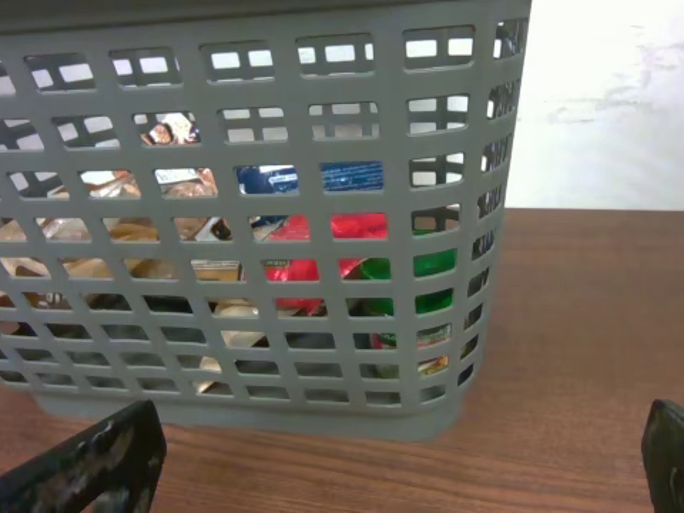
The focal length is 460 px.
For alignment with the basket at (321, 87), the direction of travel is left.
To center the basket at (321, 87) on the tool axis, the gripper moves 3.2 cm left and 5.7 cm up.
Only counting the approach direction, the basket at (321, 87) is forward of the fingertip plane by 10.5 cm.
